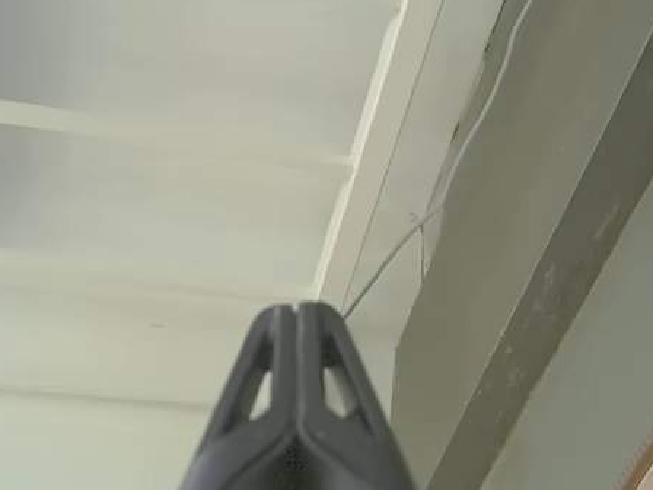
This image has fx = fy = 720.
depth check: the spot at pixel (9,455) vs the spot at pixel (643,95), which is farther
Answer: the spot at pixel (9,455)
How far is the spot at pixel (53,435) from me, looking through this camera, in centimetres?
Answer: 96.1cm
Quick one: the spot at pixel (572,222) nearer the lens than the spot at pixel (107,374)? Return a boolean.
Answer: true
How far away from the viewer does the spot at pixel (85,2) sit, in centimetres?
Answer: 91.4cm
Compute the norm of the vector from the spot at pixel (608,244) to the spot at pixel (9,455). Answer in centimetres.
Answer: 80.2cm
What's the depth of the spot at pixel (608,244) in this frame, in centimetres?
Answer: 76.2cm
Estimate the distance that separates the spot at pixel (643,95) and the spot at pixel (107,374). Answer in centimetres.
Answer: 74.9cm
